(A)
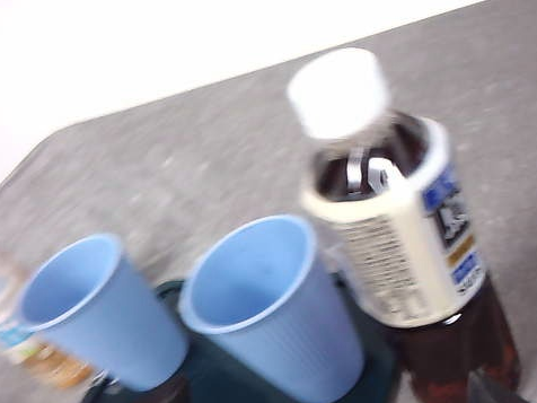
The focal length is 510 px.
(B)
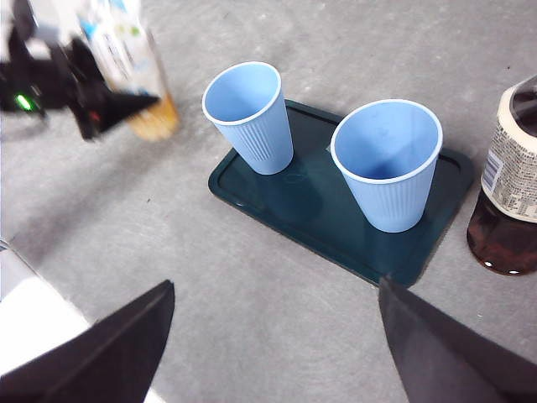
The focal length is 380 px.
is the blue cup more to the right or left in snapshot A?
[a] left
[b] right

[a] left

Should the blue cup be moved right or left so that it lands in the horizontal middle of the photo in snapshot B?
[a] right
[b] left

[b] left

